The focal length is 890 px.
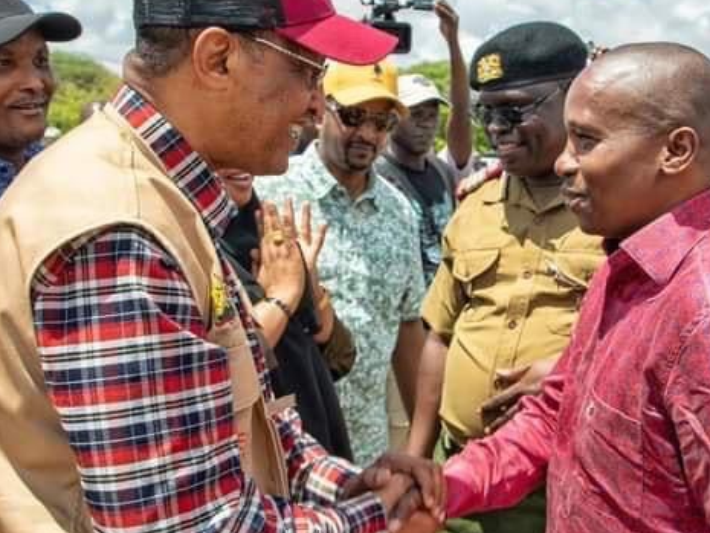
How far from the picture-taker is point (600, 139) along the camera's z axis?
1.80 metres

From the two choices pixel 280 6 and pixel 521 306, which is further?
pixel 521 306

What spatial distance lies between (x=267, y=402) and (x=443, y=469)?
0.60 meters

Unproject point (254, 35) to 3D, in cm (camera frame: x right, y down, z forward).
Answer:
(-17, -39, 152)

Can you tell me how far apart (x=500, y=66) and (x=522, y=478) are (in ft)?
4.60

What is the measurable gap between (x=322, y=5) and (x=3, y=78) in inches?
59.1

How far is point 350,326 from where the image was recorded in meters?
3.61

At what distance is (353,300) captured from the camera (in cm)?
364

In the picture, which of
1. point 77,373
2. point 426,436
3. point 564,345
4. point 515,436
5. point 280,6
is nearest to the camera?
point 77,373

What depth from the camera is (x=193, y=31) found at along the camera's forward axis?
1.50 m

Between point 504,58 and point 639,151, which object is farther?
point 504,58

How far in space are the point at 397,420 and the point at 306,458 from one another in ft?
9.32

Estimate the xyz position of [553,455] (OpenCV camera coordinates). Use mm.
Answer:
(454, 433, 2004)

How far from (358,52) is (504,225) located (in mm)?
1432

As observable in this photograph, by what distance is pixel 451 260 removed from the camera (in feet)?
10.2

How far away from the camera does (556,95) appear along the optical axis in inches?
113

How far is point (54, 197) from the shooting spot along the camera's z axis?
4.43 ft

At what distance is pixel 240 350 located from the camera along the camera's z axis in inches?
58.0

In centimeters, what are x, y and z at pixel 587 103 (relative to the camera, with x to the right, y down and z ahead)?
(48, -34, 182)

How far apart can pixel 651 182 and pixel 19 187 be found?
1179mm

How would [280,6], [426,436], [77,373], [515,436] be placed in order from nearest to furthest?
[77,373], [280,6], [515,436], [426,436]

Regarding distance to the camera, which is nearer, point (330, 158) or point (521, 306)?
point (521, 306)

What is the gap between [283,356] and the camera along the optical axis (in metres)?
2.54
